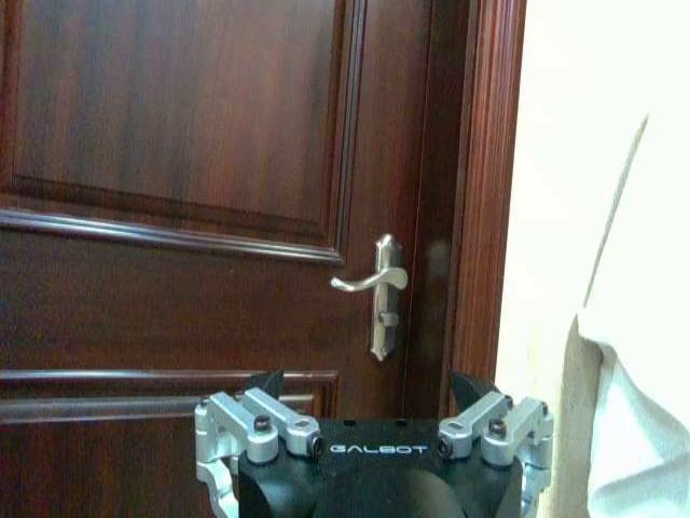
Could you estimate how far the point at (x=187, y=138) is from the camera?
Depth: 44.0 cm.
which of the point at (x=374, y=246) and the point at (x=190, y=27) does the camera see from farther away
Farther: the point at (x=374, y=246)
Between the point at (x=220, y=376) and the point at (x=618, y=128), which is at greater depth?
The more distant is the point at (x=618, y=128).
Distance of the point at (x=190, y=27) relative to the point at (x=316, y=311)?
They're about 32.4 cm apart.
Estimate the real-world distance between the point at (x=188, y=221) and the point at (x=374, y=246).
approx 26.3 cm
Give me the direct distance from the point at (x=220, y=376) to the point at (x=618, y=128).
That's roughly 68.7 cm.
